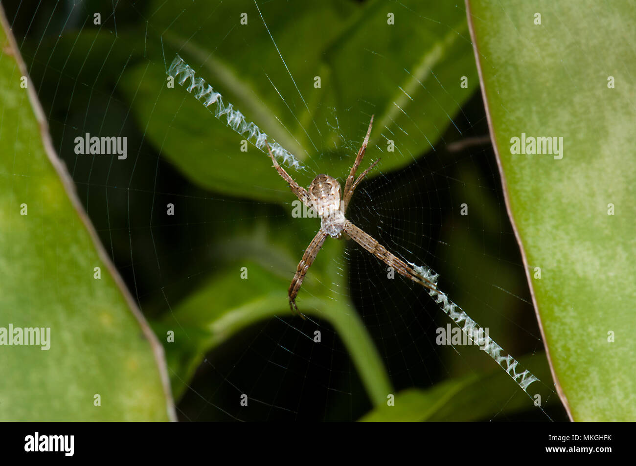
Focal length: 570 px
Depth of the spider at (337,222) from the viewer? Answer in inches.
4 inches.
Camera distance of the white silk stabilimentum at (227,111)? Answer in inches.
3 inches.
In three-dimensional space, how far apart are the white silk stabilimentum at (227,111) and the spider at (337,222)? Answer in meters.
0.03 meters.
